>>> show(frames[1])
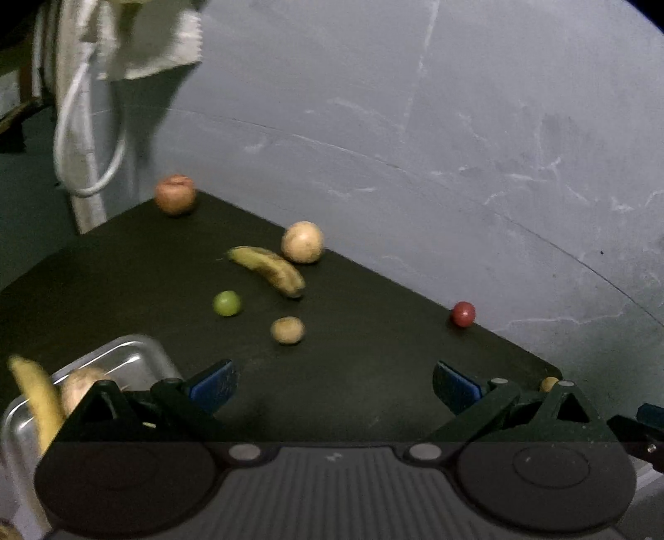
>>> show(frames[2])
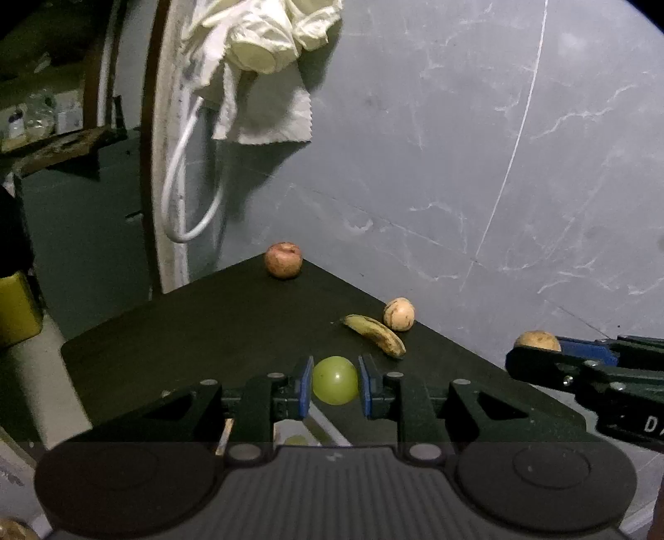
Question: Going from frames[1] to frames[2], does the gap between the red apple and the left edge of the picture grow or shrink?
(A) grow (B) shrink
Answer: A

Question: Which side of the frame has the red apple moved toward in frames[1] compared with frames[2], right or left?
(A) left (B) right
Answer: A

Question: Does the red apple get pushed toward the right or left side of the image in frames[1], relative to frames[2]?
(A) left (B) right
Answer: A

